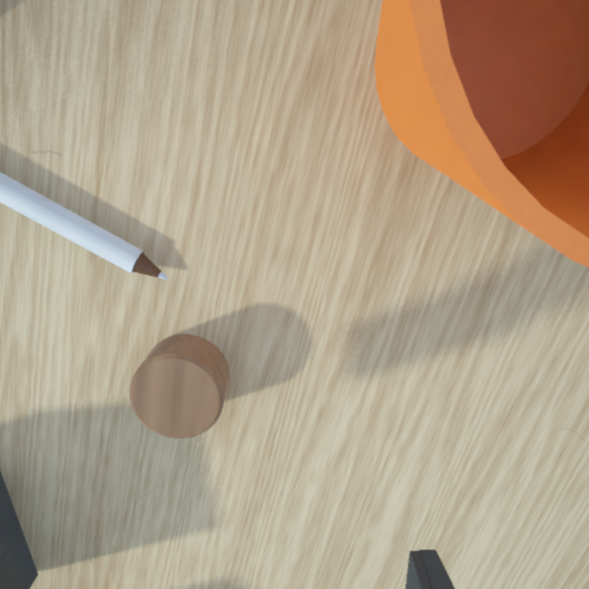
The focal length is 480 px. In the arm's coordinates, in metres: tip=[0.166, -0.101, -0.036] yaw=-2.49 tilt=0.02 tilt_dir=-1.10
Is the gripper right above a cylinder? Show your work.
Cylinder: pixel (180, 386)
Where the gripper would land: (234, 435)
Gap right in the image ≈ -0.013 m
Gap up in the image ≈ 0.030 m
Image right, in the arm's axes = (cos(yaw), sin(yaw)) = (cos(-2.49), sin(-2.49)) = (-0.795, -0.606)
Image up, in the arm's axes = (-sin(yaw), cos(yaw)) = (0.606, -0.795)
Move = gap right * image right + gap up * image up = -0.013 * (-0.795, -0.606) + 0.030 * (0.606, -0.795) = (0.029, -0.016) m
Target = tip + move = (0.166, -0.101) + (0.029, -0.016) = (0.195, -0.117) m
Length of the move = sqrt(0.029^2 + (-0.016)^2) = 0.033 m
Lined up (within 0.02 m)? 0.033 >= 0.02, so no
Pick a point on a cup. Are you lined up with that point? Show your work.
Cup: pixel (518, 102)
Where the gripper would land: (234, 435)
Gap right in the image ≈ 0.081 m
Gap up in the image ≈ 0.107 m
Image right, in the arm's axes = (cos(yaw), sin(yaw)) = (cos(-2.49), sin(-2.49)) = (-0.795, -0.606)
Image up, in the arm's axes = (-sin(yaw), cos(yaw)) = (0.606, -0.795)
Move = gap right * image right + gap up * image up = 0.081 * (-0.795, -0.606) + 0.107 * (0.606, -0.795) = (0.000, -0.134) m
Target = tip + move = (0.166, -0.101) + (0.000, -0.134) = (0.166, -0.235) m
Length of the move = sqrt(0.000^2 + (-0.134)^2) = 0.134 m
Lined up (within 0.02 m)? 0.134 >= 0.02, so no
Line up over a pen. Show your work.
Pen: pixel (35, 206)
Where the gripper would land: (234, 435)
Gap right in the image ≈ -0.055 m
Gap up in the image ≈ 0.082 m
Image right, in the arm's axes = (cos(yaw), sin(yaw)) = (cos(-2.49), sin(-2.49)) = (-0.795, -0.606)
Image up, in the arm's axes = (-sin(yaw), cos(yaw)) = (0.606, -0.795)
Move = gap right * image right + gap up * image up = -0.055 * (-0.795, -0.606) + 0.082 * (0.606, -0.795) = (0.093, -0.032) m
Target = tip + move = (0.166, -0.101) + (0.093, -0.032) = (0.259, -0.133) m
Length of the move = sqrt(0.093^2 + (-0.032)^2) = 0.098 m
Lined up before the move (within 0.02 m)? 0.098 >= 0.02, so no
